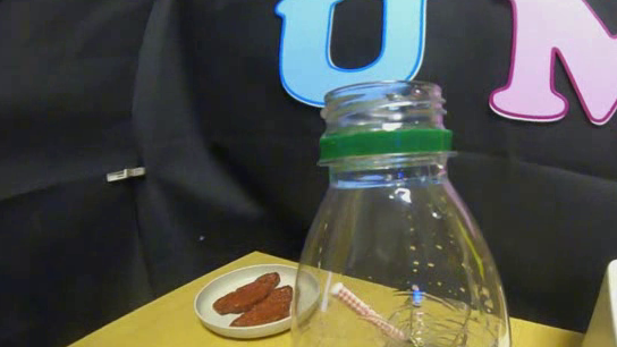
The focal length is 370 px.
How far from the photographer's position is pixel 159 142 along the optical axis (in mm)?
1003

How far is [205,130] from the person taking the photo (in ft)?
3.02

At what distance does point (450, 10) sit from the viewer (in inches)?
20.38

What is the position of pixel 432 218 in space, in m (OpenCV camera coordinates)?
(0.028, 0.011, 0.081)

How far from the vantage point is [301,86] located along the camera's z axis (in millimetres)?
709

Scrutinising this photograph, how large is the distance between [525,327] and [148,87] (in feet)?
3.67

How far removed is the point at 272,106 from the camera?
764 mm

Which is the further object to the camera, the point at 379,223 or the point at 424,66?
the point at 424,66

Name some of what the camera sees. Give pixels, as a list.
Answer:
- clear plastic bottle (406,312)

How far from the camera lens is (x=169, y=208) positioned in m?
1.01

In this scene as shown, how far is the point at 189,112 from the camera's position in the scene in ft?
3.12

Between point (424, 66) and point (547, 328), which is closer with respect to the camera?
point (547, 328)

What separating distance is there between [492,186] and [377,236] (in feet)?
1.60

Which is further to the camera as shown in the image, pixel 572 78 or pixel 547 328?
pixel 572 78

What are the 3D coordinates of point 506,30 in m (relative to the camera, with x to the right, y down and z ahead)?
(0.259, -0.270, 0.467)

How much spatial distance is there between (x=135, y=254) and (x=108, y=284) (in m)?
0.13

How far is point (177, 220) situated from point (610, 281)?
100.6cm

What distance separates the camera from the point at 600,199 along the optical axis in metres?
0.40
